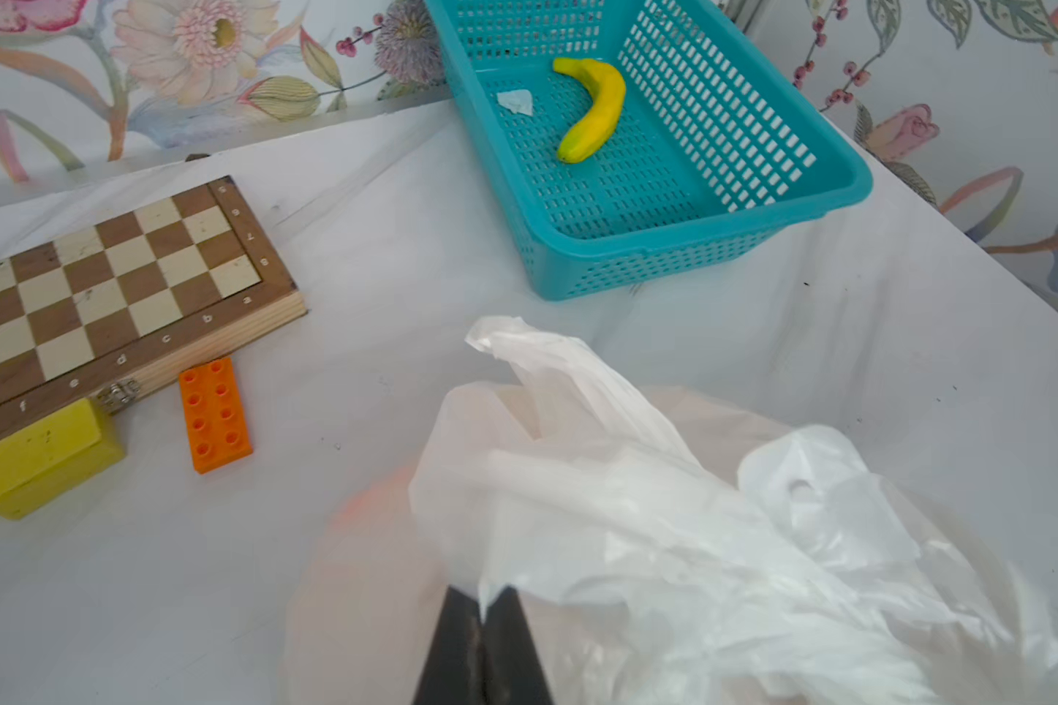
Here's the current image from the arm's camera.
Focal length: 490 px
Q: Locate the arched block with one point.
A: not in view
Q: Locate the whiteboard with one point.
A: not found
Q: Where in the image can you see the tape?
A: no tape in view
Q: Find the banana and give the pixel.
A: <600, 112>
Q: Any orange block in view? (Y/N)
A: Y
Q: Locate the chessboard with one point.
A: <51, 315>
